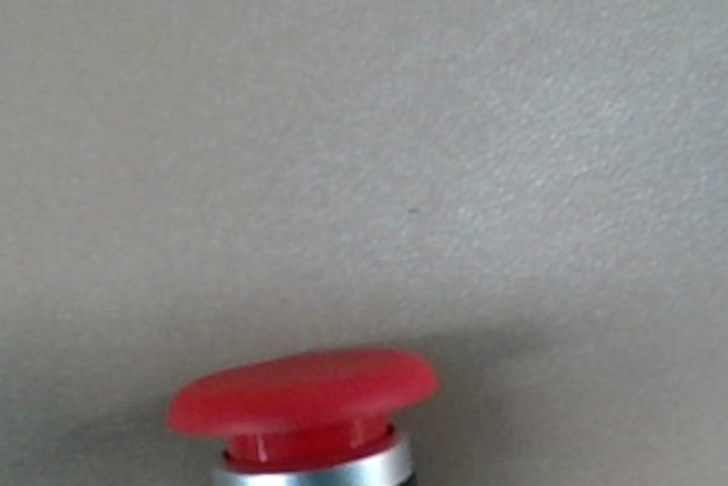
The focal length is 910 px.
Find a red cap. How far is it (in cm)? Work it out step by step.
Pixel: (311, 409)
Endpoints: (170, 425), (420, 400)
Apparent size = sqrt((420 - 170)^2 + (425 - 400)^2) = 251 px
True size: about 3.7 cm
Depth = focal length * true size / apparent size = 910 * 3.7 / 251 = 13.4 cm
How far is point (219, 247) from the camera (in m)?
0.150
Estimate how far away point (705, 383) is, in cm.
15.4
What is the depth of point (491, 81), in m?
0.147
